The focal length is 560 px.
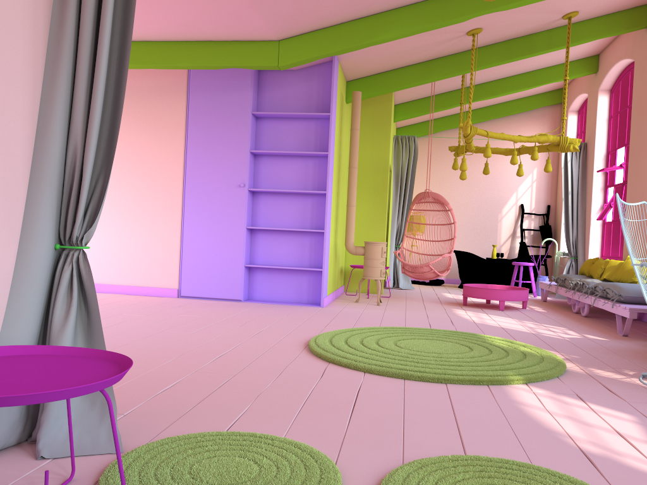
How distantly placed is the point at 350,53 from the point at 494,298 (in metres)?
3.64

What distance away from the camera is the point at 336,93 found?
6.97 m

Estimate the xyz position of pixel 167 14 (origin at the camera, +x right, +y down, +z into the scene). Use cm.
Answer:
(-152, -227, 543)

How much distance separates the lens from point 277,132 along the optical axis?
707cm

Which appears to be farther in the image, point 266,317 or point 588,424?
point 266,317

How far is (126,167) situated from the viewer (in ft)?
23.4

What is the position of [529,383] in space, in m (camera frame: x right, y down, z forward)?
(1.28, 0.83, 3.49)

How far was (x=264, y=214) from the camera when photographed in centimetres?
711

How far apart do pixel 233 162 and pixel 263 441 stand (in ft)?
16.7

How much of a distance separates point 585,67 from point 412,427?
28.8 feet

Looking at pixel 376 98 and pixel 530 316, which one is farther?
pixel 376 98

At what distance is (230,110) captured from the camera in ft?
22.6

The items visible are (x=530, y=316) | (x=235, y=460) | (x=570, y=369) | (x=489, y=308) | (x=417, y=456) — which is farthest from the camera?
(x=489, y=308)

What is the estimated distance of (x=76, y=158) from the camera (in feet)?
7.51

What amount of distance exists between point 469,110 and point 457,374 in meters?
4.47

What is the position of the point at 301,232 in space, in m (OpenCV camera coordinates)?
(-0.28, -0.20, 7.04)

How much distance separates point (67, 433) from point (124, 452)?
0.23 meters

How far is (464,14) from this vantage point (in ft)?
18.7

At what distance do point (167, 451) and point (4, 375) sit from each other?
0.73 m

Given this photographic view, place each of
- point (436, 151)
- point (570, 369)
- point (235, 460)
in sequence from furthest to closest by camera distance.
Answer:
point (436, 151) > point (570, 369) > point (235, 460)

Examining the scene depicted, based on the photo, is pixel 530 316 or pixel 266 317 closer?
pixel 266 317

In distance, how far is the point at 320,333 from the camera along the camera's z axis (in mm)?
4932

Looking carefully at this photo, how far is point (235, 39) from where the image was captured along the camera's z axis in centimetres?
603
